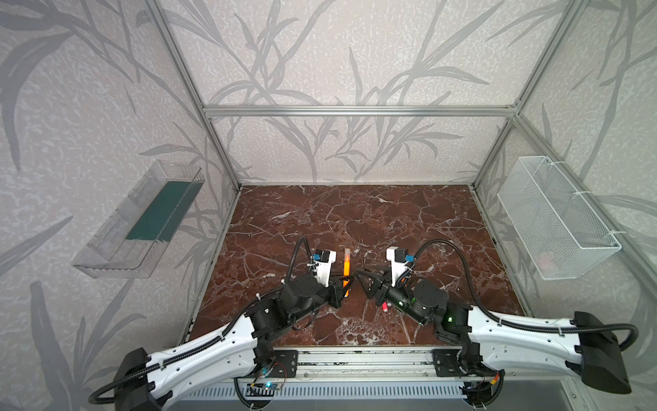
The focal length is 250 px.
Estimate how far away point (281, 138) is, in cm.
108.4
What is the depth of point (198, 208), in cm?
97.9
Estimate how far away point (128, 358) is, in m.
0.439
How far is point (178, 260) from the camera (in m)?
0.860
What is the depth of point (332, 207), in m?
1.148
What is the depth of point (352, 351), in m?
0.785
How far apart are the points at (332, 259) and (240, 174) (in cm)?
80.3
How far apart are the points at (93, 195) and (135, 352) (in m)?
0.368
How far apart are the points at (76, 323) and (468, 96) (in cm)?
130.1
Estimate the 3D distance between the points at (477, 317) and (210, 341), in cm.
54.3
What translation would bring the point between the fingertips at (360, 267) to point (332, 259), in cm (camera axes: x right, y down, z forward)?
-7.5, -2.8, -3.1
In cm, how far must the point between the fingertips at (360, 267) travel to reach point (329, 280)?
9.8
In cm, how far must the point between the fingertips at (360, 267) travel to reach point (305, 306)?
18.8
